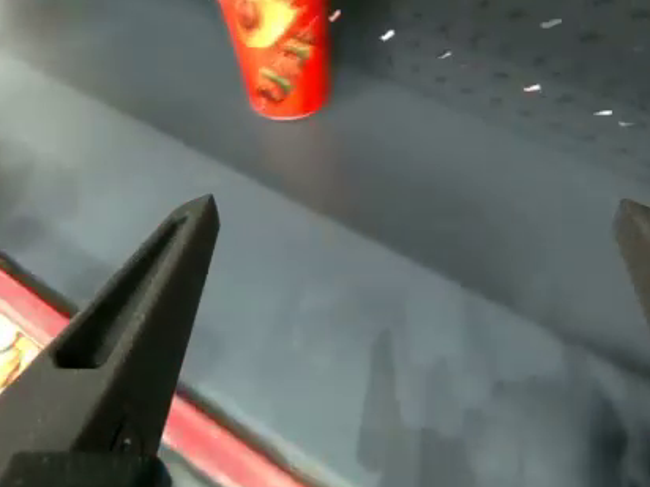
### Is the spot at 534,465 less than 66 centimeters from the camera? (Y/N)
Y

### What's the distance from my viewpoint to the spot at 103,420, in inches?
Around 3.0 inches

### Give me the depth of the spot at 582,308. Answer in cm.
Around 32.3 centimeters

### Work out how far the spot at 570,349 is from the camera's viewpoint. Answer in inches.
Around 12.2 inches

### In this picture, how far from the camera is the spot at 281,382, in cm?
Around 31.2 centimeters

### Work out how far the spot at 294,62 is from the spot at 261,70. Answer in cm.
Around 2.6 centimeters

